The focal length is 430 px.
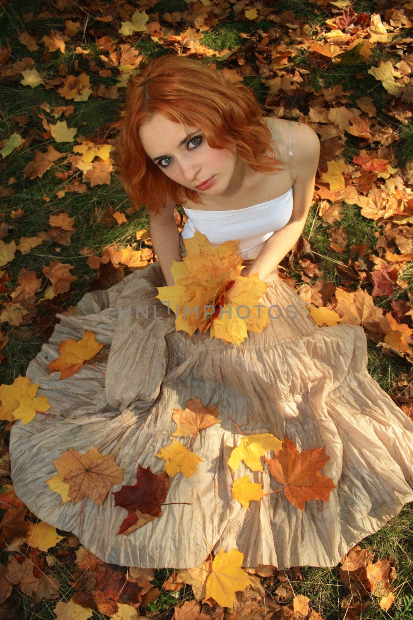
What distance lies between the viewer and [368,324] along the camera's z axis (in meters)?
2.35

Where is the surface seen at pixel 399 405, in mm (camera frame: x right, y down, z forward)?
(987, 489, 2195)

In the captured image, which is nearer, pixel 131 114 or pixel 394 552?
pixel 131 114

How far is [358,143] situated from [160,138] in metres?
1.92

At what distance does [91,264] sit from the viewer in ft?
8.98

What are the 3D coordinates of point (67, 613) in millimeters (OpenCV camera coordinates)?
(-586, 1277, 1808)

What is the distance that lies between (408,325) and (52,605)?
7.18ft

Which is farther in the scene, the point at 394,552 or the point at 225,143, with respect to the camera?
the point at 394,552

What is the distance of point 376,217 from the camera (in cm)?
265

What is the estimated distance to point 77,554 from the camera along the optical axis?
1927 millimetres

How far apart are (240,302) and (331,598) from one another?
50.8 inches

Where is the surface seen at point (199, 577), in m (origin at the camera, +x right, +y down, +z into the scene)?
(-0.03, 1.08, 1.74)

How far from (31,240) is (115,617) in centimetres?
218

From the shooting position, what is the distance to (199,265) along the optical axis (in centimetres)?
168

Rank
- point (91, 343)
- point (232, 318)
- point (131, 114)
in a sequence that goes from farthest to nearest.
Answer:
point (91, 343)
point (232, 318)
point (131, 114)

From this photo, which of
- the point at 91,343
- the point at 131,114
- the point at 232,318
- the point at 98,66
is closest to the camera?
the point at 131,114

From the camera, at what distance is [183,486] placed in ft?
5.73

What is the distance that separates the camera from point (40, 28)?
357 centimetres

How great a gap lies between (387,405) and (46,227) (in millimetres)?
2370

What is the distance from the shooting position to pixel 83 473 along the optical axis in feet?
6.00

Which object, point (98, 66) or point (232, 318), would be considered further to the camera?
point (98, 66)

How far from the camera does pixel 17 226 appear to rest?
2.94 meters

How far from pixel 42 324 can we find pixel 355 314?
181 centimetres
